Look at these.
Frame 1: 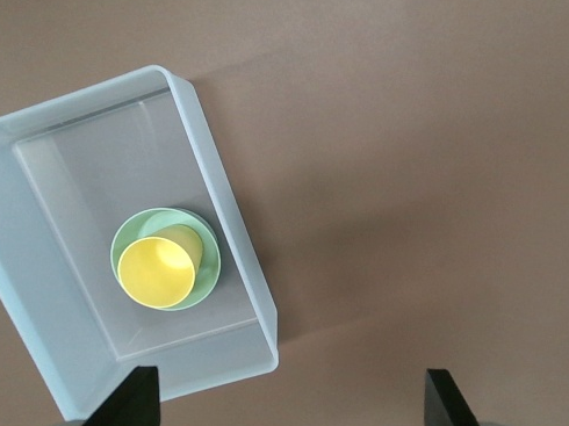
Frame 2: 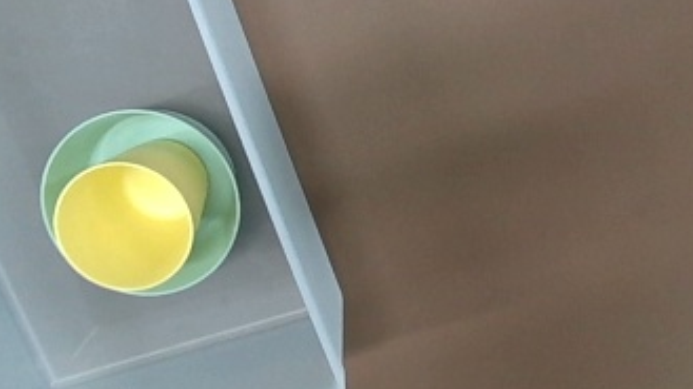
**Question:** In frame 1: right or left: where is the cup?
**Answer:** Left.

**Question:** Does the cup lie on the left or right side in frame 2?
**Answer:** Left.

